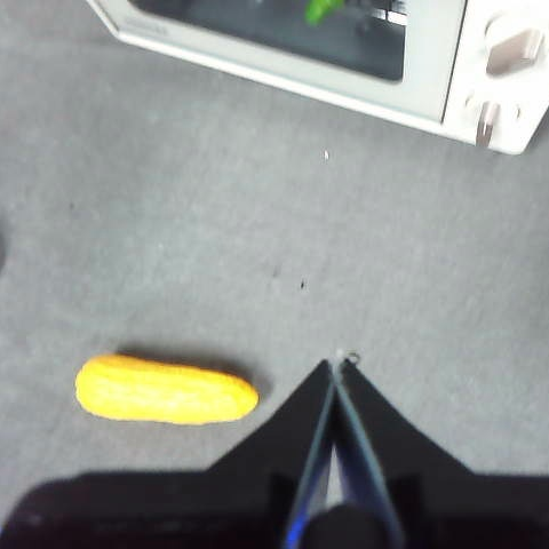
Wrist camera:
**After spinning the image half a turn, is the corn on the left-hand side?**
no

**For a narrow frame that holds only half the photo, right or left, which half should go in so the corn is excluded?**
right

